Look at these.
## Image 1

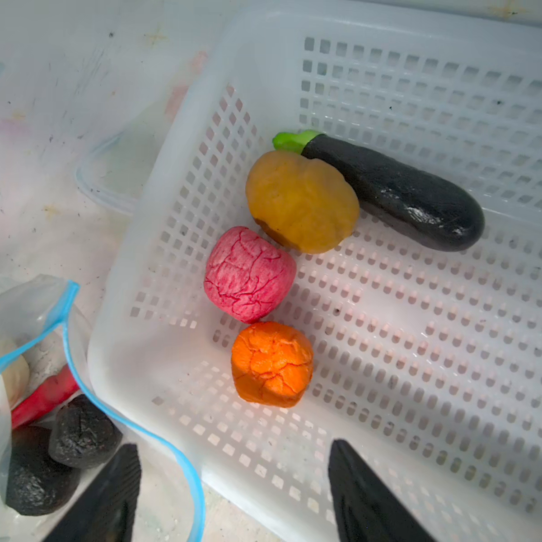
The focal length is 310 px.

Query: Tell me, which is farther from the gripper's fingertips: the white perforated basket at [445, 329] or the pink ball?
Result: The white perforated basket.
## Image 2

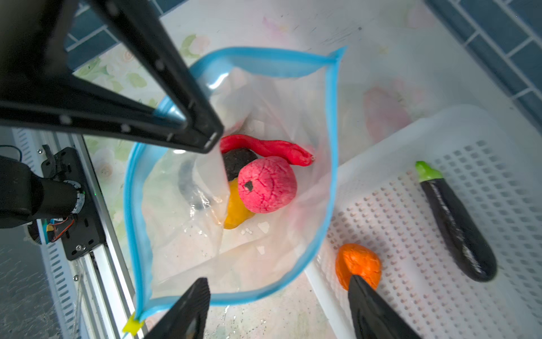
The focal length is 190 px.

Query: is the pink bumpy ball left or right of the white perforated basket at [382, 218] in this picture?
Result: Left.
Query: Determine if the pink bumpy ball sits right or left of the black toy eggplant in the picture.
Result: Left.
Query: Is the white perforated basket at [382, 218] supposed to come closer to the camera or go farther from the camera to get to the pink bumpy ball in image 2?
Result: Closer.
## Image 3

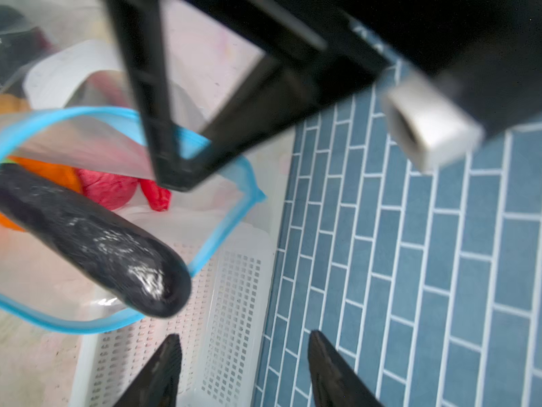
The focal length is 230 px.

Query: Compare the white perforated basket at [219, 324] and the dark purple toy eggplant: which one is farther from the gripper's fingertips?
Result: The white perforated basket.
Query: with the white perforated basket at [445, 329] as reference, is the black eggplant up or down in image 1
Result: Up.
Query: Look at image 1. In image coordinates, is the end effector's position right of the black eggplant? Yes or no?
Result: No.
